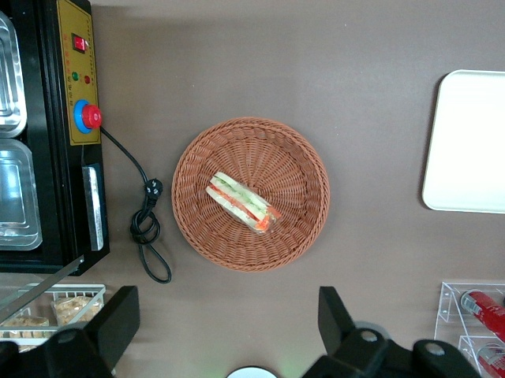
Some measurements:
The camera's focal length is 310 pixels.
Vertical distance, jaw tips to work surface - 46.0 cm
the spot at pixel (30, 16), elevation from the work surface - 14.9 cm
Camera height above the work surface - 60.9 cm
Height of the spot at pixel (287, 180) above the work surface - 1.6 cm
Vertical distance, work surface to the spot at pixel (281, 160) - 1.7 cm
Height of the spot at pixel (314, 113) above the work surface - 0.0 cm
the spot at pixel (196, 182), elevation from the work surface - 1.6 cm
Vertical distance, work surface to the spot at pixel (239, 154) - 1.7 cm
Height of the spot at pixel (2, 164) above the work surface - 12.1 cm
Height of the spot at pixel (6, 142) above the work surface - 12.8 cm
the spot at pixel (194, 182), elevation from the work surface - 2.1 cm
